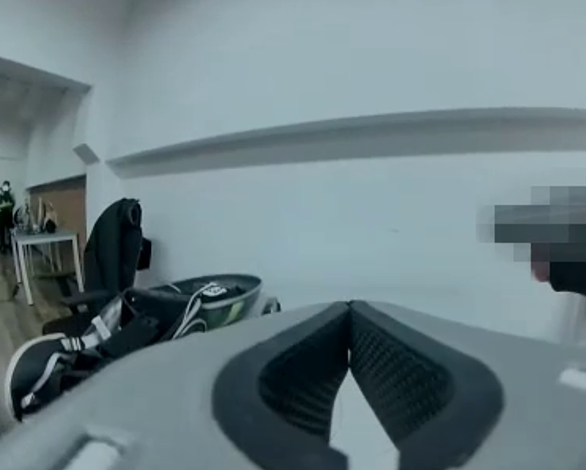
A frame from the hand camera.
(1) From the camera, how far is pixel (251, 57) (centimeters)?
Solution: About 109.2 cm
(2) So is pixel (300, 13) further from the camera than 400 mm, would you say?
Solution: Yes
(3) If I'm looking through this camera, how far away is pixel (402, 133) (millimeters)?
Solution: About 936 mm
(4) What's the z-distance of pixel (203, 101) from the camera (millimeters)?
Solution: About 1290 mm
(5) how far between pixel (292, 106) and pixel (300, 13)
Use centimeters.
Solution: About 54.0 cm
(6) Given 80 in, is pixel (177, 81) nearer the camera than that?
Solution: Yes
